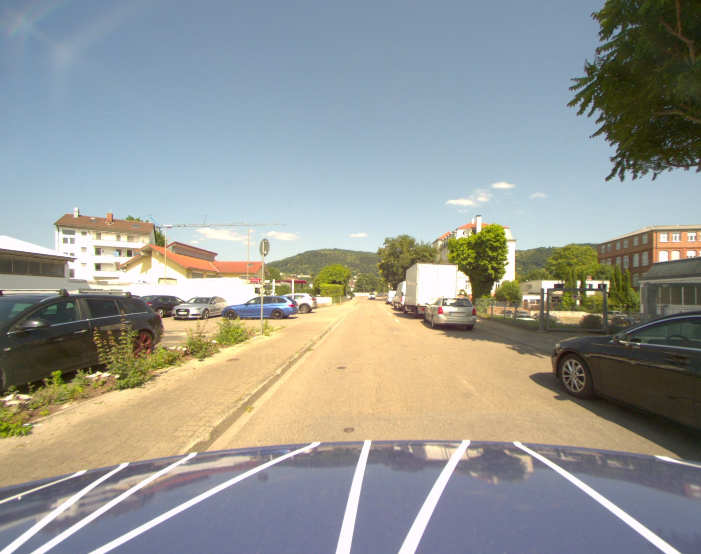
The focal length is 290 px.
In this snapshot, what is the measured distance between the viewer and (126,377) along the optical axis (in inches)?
183

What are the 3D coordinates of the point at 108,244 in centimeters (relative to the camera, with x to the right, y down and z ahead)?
(-4291, -567, 5550)

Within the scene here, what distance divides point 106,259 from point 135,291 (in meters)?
41.8

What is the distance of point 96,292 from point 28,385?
67.7ft

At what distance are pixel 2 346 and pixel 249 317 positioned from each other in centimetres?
1350

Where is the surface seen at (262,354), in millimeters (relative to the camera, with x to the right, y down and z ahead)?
(-2242, 2028, 7598)

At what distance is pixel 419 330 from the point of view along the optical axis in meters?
14.7

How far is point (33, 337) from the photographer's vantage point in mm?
4361

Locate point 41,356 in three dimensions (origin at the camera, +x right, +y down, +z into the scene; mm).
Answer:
(-4536, 1192, 4543)

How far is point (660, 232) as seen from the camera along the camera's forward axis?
5908 centimetres

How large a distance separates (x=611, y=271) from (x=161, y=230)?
10109cm

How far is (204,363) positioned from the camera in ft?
22.4

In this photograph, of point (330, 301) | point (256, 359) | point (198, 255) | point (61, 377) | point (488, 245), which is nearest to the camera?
point (61, 377)

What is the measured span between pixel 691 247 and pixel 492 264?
231 ft

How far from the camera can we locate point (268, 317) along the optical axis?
57.4 feet

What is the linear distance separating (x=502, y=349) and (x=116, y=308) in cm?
1079

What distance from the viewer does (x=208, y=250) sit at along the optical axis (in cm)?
5355

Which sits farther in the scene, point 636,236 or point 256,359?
point 636,236

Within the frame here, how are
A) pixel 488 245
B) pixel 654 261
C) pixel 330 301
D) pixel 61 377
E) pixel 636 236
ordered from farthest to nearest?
pixel 636 236 > pixel 654 261 > pixel 330 301 > pixel 488 245 > pixel 61 377

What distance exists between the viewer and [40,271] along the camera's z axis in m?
19.0

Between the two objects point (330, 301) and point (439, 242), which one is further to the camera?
point (439, 242)

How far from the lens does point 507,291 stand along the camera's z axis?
57.0 meters

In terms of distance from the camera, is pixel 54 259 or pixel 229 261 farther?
pixel 229 261
